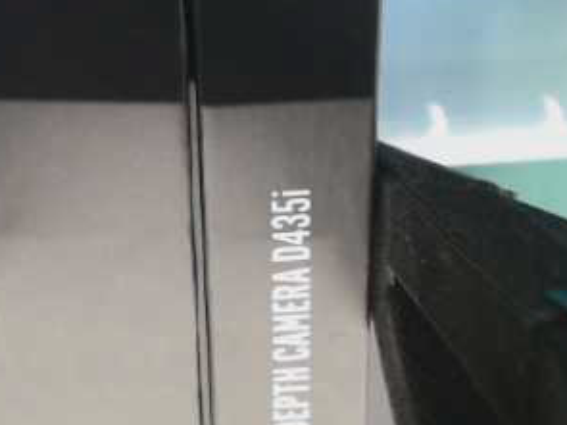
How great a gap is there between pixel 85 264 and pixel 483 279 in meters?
0.056

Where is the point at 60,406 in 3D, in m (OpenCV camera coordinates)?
(-0.029, 0.025, 0.160)

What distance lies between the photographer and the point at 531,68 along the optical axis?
357 millimetres

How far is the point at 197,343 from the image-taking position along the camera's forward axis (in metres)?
0.158

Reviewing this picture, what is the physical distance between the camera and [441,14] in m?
0.389

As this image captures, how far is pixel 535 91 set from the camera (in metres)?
0.344

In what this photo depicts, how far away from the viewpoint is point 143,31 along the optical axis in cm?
13.9

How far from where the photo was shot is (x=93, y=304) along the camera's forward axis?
154 mm

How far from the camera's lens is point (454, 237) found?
0.125 m

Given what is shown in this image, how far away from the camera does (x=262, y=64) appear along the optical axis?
0.466ft

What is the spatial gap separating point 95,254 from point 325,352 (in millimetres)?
32

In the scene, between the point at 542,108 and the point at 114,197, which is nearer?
the point at 114,197

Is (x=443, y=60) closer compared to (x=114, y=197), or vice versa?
(x=114, y=197)

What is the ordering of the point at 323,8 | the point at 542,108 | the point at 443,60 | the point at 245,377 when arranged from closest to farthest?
the point at 323,8, the point at 245,377, the point at 542,108, the point at 443,60

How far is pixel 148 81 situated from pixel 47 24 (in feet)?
0.045

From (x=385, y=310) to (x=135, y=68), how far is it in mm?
42

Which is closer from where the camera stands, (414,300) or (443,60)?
(414,300)

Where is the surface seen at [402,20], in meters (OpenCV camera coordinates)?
(0.037, -0.060, 0.386)

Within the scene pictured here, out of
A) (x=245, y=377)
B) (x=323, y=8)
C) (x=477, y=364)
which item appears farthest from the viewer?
(x=245, y=377)

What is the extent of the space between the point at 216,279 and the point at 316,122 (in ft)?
0.079

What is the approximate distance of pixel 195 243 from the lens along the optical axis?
0.497ft

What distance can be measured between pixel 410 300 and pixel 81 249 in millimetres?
40

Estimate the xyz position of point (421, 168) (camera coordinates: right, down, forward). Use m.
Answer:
(0.017, -0.005, 0.151)
